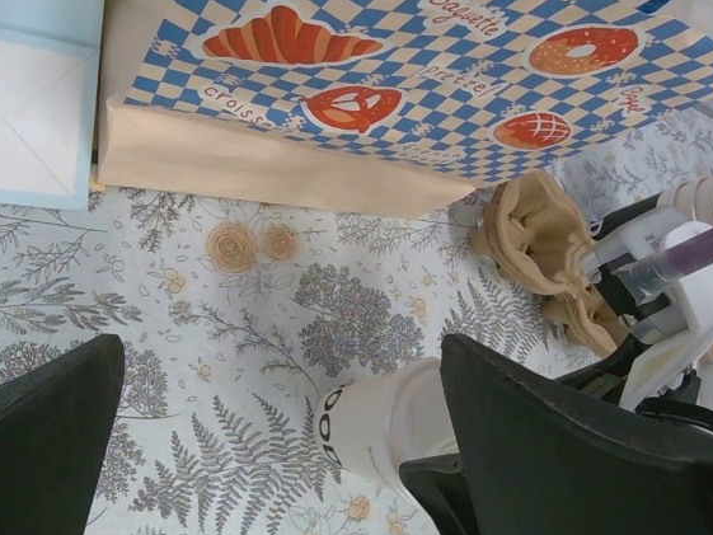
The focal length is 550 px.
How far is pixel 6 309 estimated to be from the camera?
0.314 metres

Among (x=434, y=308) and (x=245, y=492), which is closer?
(x=245, y=492)

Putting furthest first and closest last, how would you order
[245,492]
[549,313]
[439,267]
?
[549,313]
[439,267]
[245,492]

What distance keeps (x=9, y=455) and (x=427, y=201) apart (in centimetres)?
40.5

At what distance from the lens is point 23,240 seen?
0.327 m

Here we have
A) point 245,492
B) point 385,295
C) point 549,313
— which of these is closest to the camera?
point 245,492

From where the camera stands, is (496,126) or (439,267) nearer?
(496,126)

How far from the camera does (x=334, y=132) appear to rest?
31.6 cm

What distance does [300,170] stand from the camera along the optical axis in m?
0.376

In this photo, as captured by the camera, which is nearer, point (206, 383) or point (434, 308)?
point (206, 383)

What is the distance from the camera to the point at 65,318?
1.089 feet

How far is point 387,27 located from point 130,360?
0.262 m

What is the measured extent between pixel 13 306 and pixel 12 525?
28.4 cm

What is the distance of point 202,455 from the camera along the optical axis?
363mm

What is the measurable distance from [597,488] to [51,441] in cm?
9.1

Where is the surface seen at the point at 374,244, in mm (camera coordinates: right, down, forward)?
(14, -20, 480)

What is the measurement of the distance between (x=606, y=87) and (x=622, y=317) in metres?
0.144

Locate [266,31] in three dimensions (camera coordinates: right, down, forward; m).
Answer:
(-0.036, -0.094, 0.213)

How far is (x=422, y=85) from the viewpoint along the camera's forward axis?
27.9cm

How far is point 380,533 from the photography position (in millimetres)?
426

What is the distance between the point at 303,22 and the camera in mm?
208

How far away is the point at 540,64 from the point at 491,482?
21.6cm

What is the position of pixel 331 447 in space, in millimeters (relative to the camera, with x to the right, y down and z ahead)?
(-19, 131, 395)
